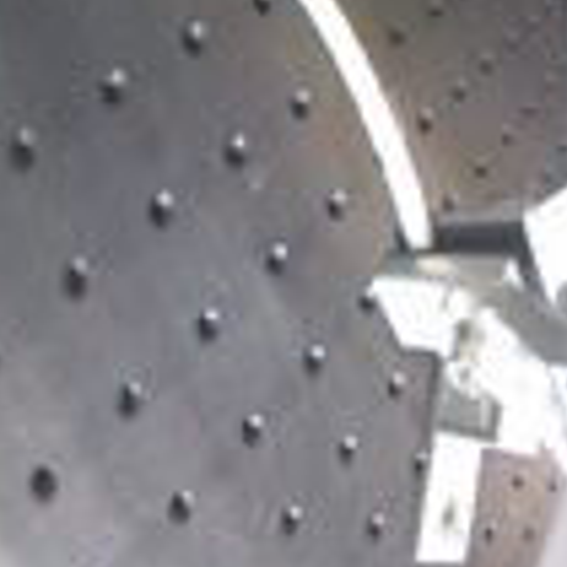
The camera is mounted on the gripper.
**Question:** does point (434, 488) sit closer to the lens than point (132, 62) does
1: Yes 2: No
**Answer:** 2

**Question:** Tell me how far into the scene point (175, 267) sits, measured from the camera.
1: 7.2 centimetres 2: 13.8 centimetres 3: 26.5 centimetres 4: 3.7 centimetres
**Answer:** 2

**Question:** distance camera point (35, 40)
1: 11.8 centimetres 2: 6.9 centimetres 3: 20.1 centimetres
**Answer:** 1

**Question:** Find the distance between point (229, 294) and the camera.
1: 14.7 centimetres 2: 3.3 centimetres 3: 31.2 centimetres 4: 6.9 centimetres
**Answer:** 1

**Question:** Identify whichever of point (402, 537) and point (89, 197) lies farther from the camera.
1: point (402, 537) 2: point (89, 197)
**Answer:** 1

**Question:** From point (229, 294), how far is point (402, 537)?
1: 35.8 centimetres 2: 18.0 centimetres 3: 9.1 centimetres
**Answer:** 3

